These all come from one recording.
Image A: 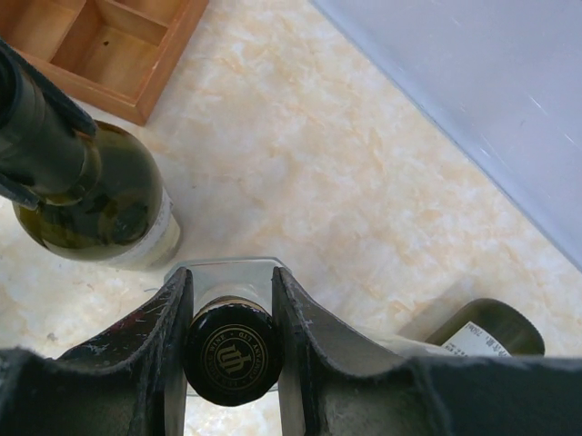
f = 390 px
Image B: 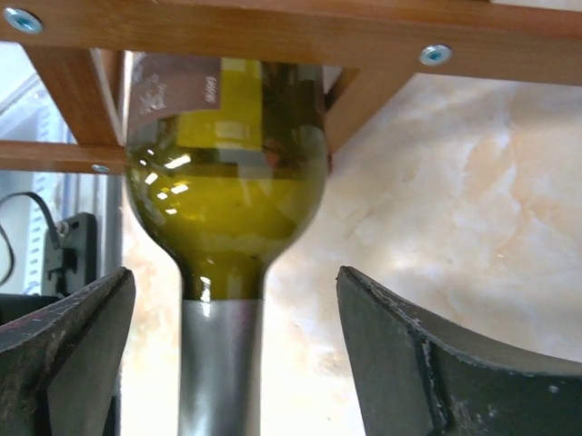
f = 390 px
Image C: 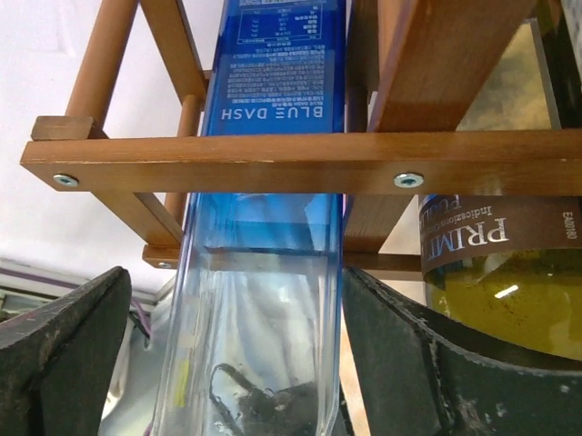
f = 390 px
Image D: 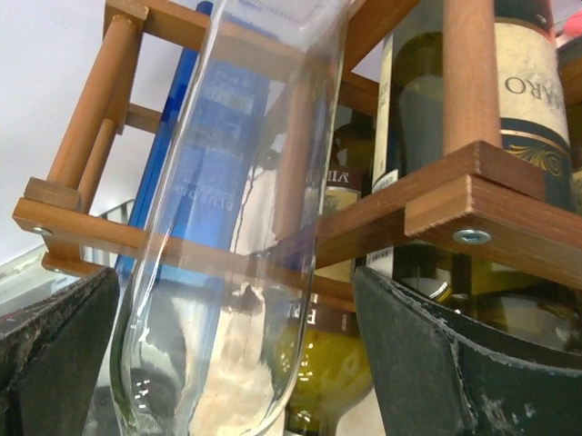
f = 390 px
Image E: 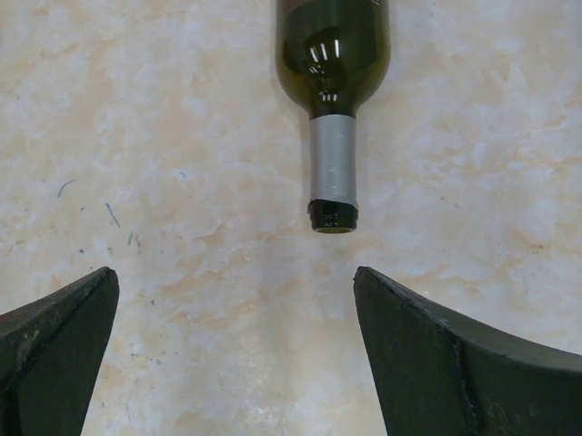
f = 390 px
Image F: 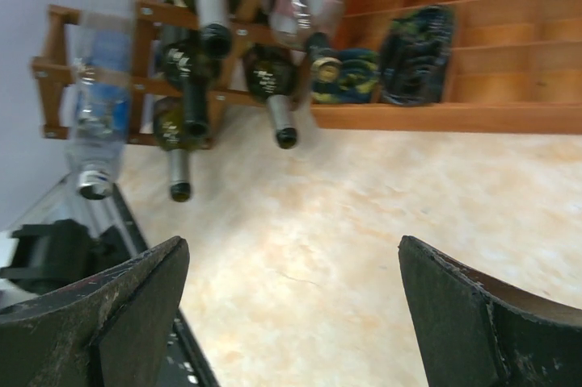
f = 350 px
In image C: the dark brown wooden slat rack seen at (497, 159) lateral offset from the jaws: 6.3 centimeters right
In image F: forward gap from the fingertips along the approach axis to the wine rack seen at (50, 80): 29.3 centimeters
